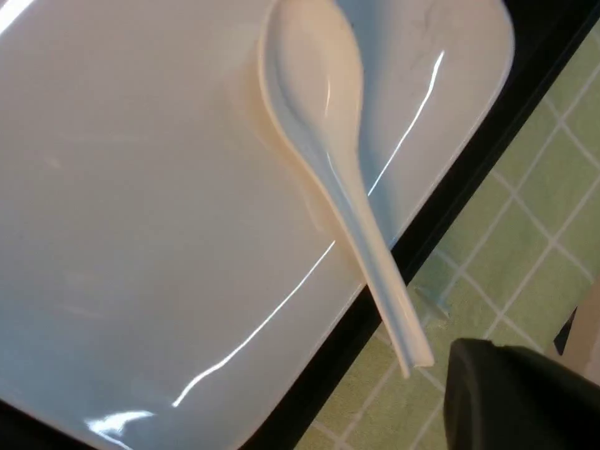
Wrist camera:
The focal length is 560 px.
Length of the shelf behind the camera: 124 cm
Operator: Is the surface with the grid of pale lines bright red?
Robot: No, the surface with the pale grid lines is green.
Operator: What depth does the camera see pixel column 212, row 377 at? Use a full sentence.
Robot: From the lens, pixel column 212, row 377 is about 21.4 cm away.
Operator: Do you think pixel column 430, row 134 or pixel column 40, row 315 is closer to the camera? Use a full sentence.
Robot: Between pixel column 430, row 134 and pixel column 40, row 315, the one more in the foreground is pixel column 40, row 315.
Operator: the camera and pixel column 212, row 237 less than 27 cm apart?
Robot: yes
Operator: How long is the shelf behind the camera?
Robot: The shelf behind the camera is 124 cm long.
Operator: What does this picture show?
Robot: A pale spoon rests on a glossy, light-coloured surface with rounded corners and a dark border, beside a green surface with a grid of pale lines.
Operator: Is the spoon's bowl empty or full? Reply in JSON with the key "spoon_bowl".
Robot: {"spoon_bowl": "empty"}
